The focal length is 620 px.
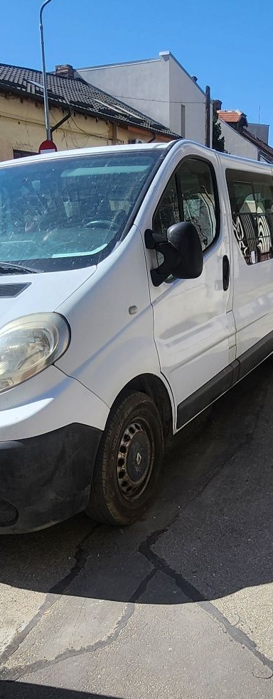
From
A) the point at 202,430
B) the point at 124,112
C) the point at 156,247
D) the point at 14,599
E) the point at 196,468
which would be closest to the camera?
the point at 14,599

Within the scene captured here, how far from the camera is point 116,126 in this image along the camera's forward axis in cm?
2440

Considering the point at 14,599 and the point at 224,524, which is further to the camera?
the point at 224,524

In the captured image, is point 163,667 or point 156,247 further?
point 156,247

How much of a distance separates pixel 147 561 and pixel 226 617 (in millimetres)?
570

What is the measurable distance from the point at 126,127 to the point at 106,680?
2475 cm

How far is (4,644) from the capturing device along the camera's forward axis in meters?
2.50

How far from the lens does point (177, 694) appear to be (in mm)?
2136

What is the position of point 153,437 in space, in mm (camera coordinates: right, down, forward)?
(97, 504, 3448)

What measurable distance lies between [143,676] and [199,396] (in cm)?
203

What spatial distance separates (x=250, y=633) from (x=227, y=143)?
162 feet

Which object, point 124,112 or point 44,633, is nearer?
point 44,633

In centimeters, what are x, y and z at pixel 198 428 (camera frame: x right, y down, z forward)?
(51, 66, 500)

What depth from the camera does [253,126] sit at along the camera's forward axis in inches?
2537

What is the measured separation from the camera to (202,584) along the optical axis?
2809mm

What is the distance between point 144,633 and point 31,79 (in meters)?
24.7

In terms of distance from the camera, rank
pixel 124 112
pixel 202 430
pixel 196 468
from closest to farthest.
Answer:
pixel 196 468
pixel 202 430
pixel 124 112

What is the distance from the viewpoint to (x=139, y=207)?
342 centimetres

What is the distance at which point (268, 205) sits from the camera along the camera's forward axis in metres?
5.87

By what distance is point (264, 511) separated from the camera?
350 centimetres

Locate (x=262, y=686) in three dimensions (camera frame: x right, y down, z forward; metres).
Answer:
(0.46, 1.24, 2.15)

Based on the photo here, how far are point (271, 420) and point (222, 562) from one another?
7.76 ft

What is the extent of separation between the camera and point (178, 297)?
3638 millimetres
